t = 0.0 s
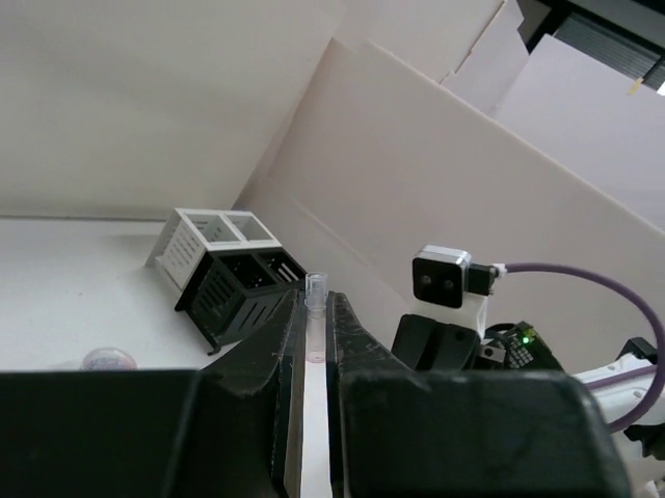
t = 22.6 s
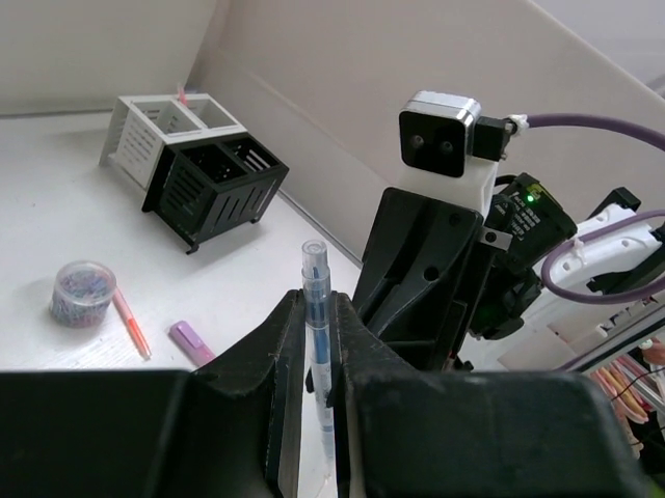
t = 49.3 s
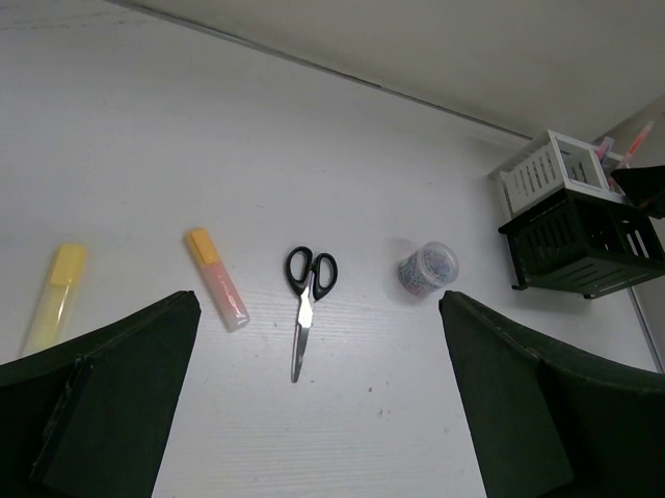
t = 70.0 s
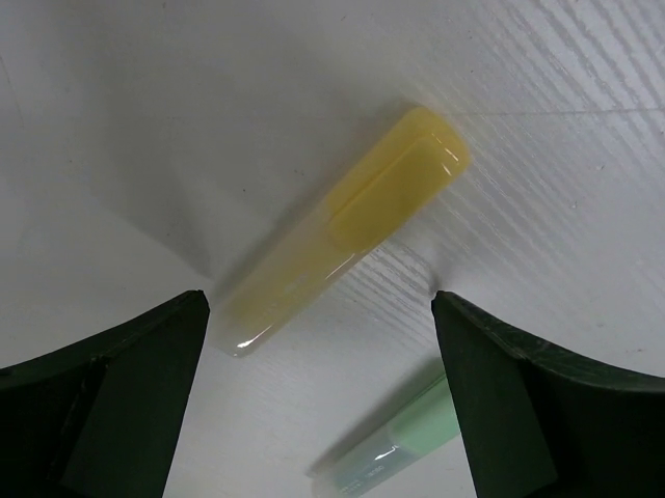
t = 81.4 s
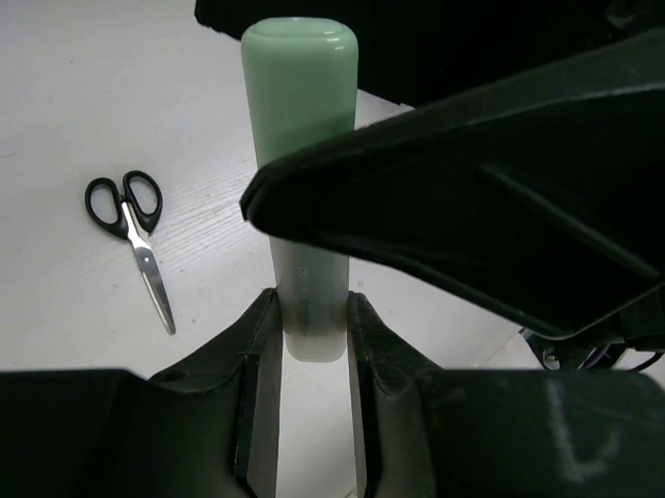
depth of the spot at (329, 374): 41 cm
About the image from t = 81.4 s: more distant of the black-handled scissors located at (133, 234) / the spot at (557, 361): the spot at (557, 361)
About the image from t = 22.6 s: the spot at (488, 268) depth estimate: 23 cm
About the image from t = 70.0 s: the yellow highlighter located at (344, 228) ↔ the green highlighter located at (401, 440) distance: 11 cm
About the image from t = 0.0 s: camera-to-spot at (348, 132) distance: 92 cm
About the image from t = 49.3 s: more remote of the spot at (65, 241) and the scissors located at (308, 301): the scissors located at (308, 301)
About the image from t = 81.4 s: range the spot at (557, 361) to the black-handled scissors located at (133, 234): 51 cm
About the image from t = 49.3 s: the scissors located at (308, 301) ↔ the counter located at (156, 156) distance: 24 cm
